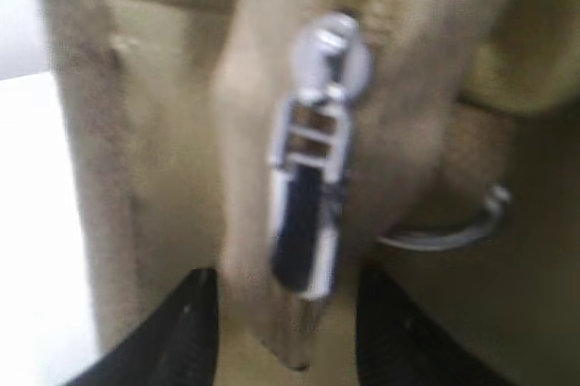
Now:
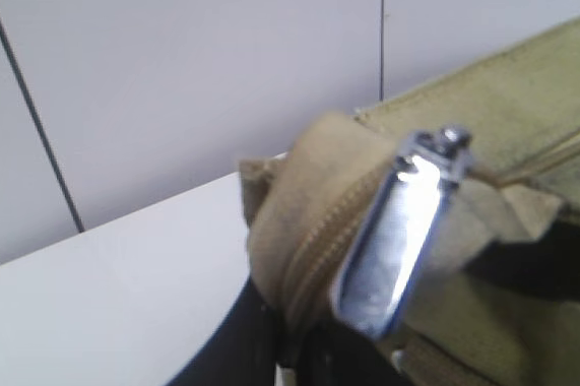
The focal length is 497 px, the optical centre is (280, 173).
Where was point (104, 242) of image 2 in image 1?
out of view
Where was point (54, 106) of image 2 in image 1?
out of view
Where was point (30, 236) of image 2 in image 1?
out of view
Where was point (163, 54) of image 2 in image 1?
out of view
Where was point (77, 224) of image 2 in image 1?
out of view
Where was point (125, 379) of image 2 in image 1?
out of view
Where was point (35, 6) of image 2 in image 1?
out of view
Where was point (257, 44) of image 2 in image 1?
out of view
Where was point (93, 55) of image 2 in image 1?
out of view
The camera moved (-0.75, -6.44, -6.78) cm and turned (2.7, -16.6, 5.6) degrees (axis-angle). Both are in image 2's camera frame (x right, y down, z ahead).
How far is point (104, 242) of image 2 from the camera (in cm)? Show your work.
In image 1: out of view, so can't triangulate
Depth ≈ 44.0 cm
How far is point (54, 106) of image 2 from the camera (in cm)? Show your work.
In image 1: out of view, so can't triangulate
Depth ≈ 43.2 cm
